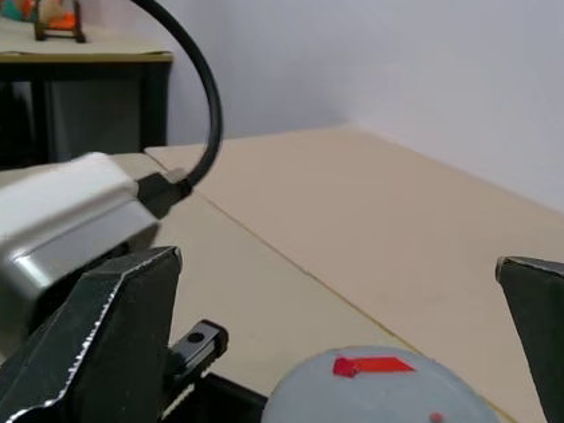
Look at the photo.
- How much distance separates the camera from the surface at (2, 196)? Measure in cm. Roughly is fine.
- I'd say 13cm.
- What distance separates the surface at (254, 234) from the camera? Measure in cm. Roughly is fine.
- Around 50cm.
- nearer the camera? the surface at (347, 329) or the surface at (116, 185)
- The surface at (116, 185) is closest.
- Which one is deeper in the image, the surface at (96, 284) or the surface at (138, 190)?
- the surface at (138, 190)
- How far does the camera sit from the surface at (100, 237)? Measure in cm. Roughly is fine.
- It's roughly 14cm from the lens.
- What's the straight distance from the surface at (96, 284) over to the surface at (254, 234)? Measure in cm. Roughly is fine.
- It comes to 43cm.
